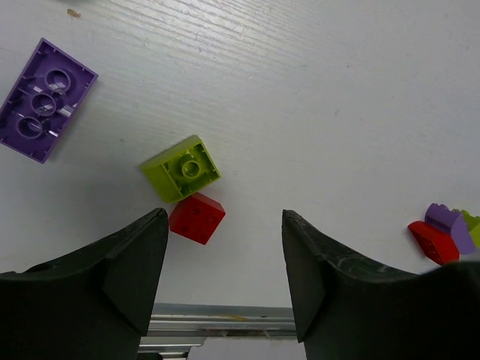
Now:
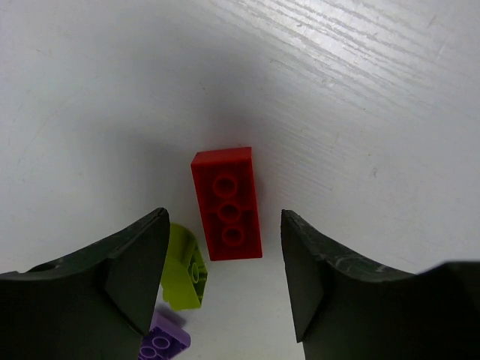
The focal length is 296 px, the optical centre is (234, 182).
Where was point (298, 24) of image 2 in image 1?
out of view
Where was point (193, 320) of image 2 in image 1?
[101, 76]
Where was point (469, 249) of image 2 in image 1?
out of view
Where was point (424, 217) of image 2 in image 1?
out of view
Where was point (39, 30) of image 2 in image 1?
out of view
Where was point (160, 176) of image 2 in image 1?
out of view
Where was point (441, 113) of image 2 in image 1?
out of view
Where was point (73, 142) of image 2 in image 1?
out of view
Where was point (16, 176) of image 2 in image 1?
out of view
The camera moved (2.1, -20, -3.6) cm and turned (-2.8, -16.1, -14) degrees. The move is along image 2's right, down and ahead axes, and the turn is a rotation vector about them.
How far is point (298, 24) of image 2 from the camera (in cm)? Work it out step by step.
Match in image 1: out of view, so can't triangulate
Depth ≈ 14.2 cm
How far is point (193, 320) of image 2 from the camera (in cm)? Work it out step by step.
Match in image 1: (101, 76)
Lens distortion: small
With the camera's turn undone = (101, 76) rotated by (2.8, 16.1, 14) degrees = (218, 49)
Disparity in y = 49 - 320 = -271 px
Pixels from centre = 49 - 182 = -133 px
Depth = (focal length × move down - pixels from centre × move ahead) / disparity = (296 × (-20) - (-133) × (-3.6)) / (-271) = (-5920 - 478.8) / (-271) = -6398.8 / (-271) = 23.6 cm
